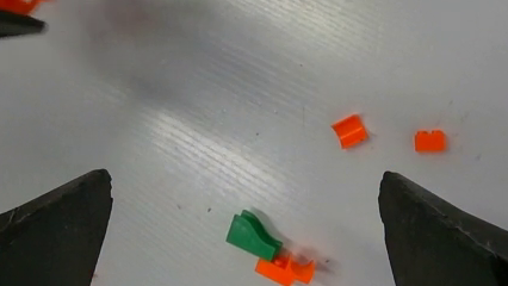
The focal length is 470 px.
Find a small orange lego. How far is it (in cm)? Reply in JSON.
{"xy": [432, 141], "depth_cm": 25.9}
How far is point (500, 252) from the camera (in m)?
0.08
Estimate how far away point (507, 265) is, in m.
0.07
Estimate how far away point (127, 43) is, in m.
0.33
